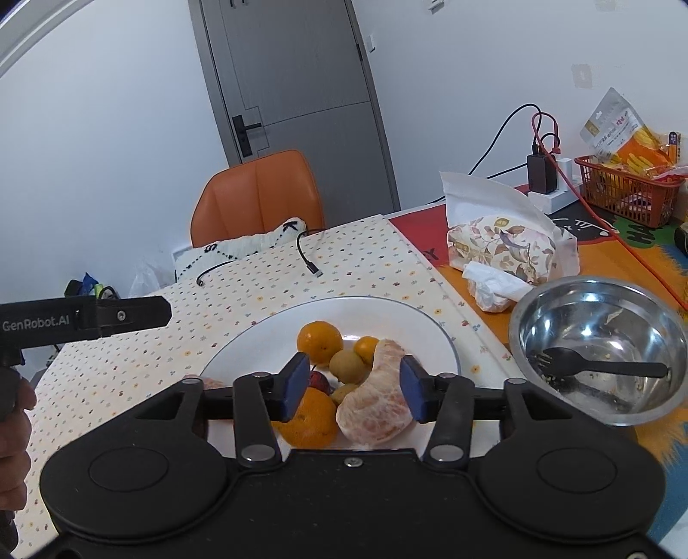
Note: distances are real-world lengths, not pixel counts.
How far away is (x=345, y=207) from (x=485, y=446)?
5.777 feet

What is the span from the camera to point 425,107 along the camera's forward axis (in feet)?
3.785

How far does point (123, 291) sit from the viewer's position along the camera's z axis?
165.3 centimetres

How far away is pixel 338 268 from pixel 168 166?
5.077 ft

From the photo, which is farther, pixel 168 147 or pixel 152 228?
pixel 152 228

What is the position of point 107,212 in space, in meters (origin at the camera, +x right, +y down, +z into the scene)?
(-1.440, -0.418, 1.441)

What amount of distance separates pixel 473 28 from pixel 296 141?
1143 millimetres

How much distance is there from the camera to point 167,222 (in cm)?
158.8

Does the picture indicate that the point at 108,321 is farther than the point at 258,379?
Yes

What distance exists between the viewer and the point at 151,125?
1.338 meters

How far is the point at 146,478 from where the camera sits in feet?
0.135

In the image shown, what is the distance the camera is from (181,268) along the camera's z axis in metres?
0.914

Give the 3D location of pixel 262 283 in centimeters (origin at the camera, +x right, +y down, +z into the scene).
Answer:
(-13.7, 0.0, 47.0)

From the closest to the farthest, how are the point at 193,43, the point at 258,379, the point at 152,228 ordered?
the point at 258,379 → the point at 193,43 → the point at 152,228

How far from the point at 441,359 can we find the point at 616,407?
0.139 metres

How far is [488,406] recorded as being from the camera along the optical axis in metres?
0.084

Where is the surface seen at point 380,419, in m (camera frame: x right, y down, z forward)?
(0.017, 0.083, 0.185)

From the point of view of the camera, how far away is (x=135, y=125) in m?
1.303

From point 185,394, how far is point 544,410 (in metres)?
0.099

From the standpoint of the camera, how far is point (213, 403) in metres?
0.082

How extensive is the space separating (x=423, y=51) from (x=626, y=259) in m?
1.090

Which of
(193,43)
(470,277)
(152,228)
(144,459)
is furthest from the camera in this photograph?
(152,228)

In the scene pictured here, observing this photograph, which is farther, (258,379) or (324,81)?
(324,81)
